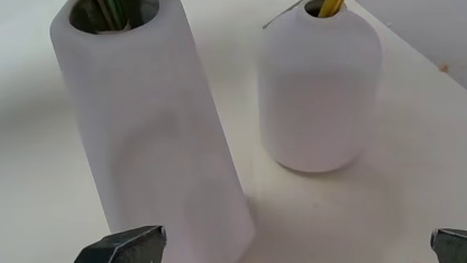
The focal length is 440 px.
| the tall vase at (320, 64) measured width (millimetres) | 69 |
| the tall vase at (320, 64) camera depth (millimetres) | 230 |
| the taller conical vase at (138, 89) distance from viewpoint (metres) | 0.147 |
